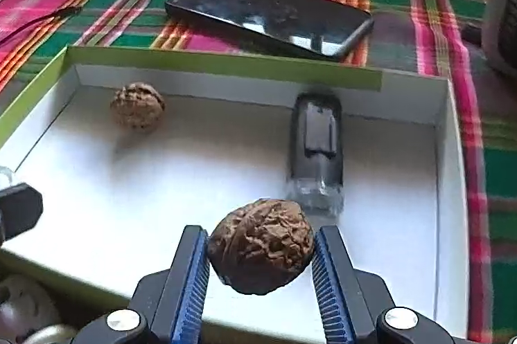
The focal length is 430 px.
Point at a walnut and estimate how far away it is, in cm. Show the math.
Pixel: (260, 246)
Edges: (214, 269), (307, 223)
Apparent size = √((307 - 214)² + (269 - 223)²) = 104 px
Real size ≈ 2.8 cm
Distance from the camera = focal length × real size / apparent size = 430 × 2.8 / 104 = 11.6 cm
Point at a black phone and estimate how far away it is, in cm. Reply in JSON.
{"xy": [284, 21], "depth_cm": 30.6}
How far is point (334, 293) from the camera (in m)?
0.088
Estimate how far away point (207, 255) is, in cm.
11.5
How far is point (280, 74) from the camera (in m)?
0.236
